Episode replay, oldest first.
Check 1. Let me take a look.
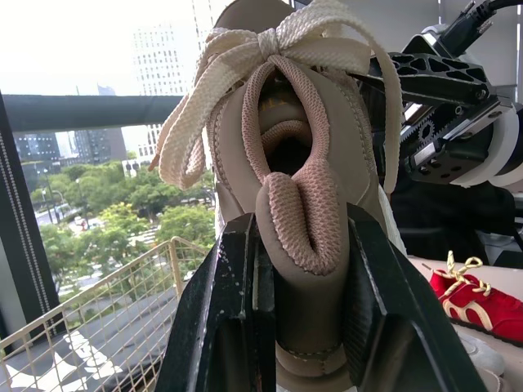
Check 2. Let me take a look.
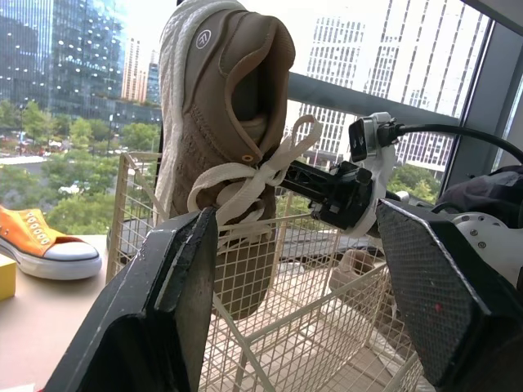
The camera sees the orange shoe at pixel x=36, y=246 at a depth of 462 mm.
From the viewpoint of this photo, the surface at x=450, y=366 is 65 mm away.
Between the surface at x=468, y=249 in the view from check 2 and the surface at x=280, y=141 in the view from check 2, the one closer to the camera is the surface at x=468, y=249 in the view from check 2.
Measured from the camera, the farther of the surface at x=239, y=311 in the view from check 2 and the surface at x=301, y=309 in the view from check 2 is the surface at x=239, y=311 in the view from check 2.
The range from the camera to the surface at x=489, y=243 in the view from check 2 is 237 mm.
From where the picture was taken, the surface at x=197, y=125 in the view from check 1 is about 109 mm away.
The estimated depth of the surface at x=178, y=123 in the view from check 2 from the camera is 205 mm.
